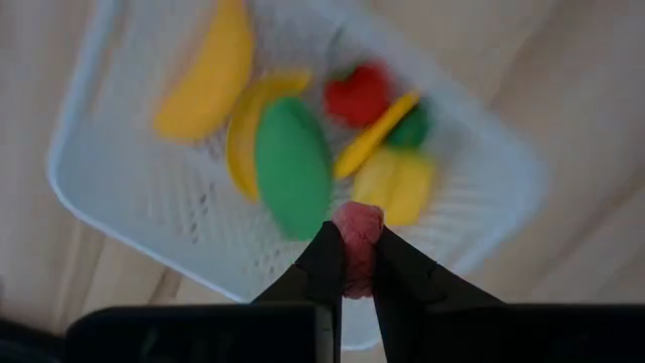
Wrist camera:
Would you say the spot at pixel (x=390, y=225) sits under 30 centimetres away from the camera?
yes
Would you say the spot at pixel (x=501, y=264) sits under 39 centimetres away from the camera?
yes
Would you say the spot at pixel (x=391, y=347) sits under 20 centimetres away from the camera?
yes
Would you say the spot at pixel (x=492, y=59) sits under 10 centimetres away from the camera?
no
